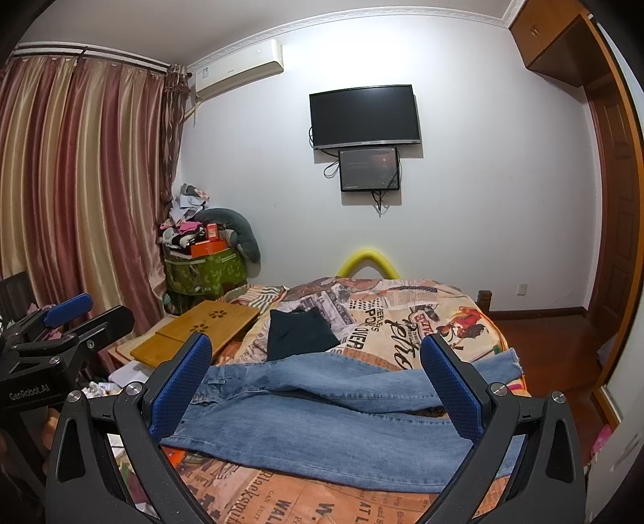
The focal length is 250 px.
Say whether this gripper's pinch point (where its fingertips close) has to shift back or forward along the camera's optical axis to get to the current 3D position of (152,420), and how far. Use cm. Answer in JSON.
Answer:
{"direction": "back", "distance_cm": 7.1}

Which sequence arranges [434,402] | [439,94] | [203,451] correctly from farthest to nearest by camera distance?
[439,94]
[434,402]
[203,451]

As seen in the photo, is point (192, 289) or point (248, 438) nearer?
point (248, 438)

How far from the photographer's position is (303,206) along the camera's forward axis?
1.775 metres

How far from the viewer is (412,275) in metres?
1.678

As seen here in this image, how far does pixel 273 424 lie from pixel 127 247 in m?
1.710

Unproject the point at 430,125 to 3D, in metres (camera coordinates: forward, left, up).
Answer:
(1.340, -0.775, 0.946)

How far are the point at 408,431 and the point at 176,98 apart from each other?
104.68 inches

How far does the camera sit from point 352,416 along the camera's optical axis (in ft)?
1.243

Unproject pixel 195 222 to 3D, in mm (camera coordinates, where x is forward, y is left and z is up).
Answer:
(1711, 894, 338)

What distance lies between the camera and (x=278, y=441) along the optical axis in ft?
0.945

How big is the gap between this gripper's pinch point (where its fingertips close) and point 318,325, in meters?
0.680

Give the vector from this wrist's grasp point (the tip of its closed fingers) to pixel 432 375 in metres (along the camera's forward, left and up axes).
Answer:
(-0.033, -0.053, -0.012)

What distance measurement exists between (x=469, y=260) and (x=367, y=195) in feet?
2.839

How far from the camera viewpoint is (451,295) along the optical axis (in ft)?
2.752

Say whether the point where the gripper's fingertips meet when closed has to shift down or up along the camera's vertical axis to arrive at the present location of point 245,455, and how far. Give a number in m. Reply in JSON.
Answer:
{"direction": "down", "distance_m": 0.215}

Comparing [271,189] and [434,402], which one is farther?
[271,189]

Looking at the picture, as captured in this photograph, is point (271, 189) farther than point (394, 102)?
Yes

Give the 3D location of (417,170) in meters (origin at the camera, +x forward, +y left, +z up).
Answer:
(1.463, -0.682, 0.641)

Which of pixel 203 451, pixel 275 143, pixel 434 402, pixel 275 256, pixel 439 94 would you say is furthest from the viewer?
pixel 275 256

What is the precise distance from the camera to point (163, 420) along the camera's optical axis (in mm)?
63

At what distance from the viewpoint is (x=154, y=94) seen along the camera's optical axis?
1.464 metres

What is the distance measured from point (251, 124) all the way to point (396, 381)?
197.3 cm

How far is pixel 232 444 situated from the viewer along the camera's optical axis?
27.8cm

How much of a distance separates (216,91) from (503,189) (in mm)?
2429

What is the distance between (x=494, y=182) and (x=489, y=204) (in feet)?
0.529

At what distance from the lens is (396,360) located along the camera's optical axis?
22.31 inches
